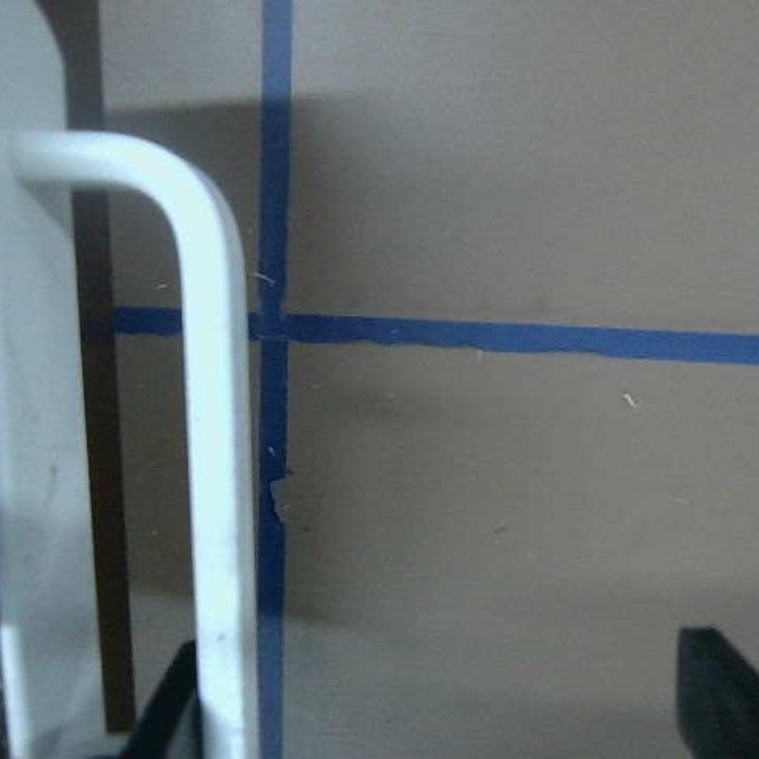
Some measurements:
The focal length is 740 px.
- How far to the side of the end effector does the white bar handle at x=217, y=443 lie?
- left by 4.3 cm
